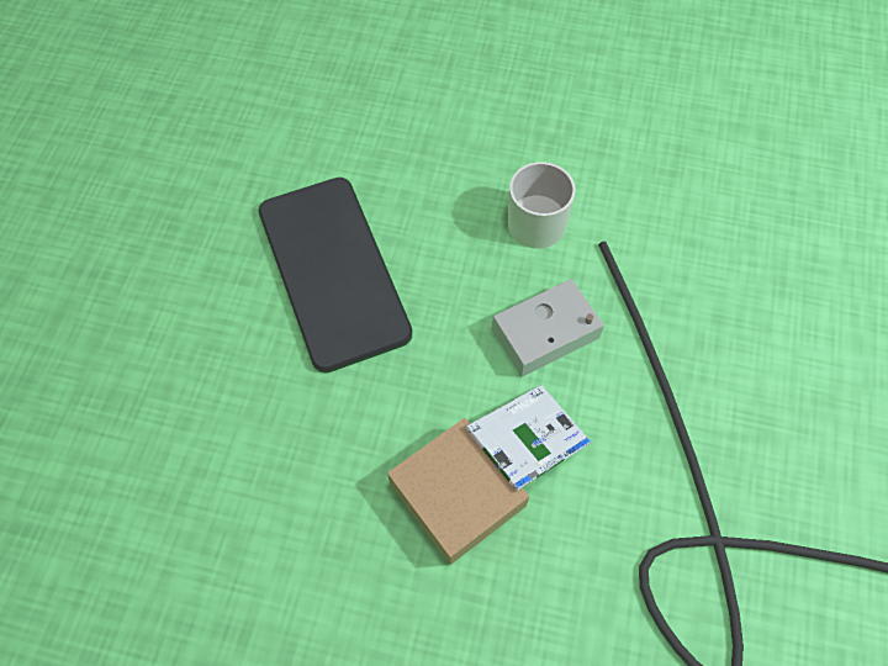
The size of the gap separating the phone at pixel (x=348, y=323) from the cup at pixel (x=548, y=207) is 10.1 centimetres.
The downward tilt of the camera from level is 64°.
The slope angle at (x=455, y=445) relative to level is 0°.
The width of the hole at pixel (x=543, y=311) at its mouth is 1.3 centimetres.
